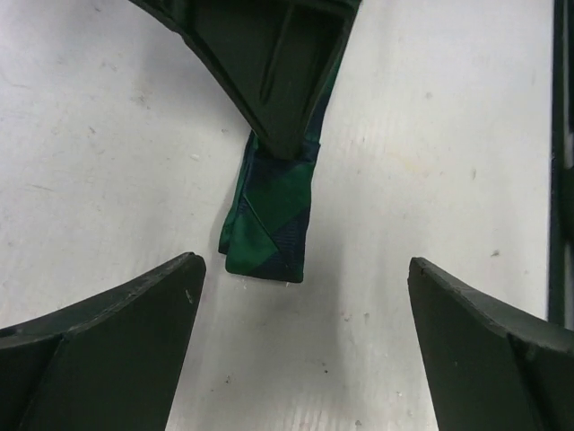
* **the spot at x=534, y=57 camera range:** 0.267 metres.
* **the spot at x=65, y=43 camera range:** 0.210 metres.
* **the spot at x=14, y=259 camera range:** 0.180 metres.
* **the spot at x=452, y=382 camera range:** 0.096 metres.
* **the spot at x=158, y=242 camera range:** 0.191 metres.
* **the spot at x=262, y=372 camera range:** 0.183 metres.
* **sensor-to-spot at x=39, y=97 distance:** 0.201 metres.
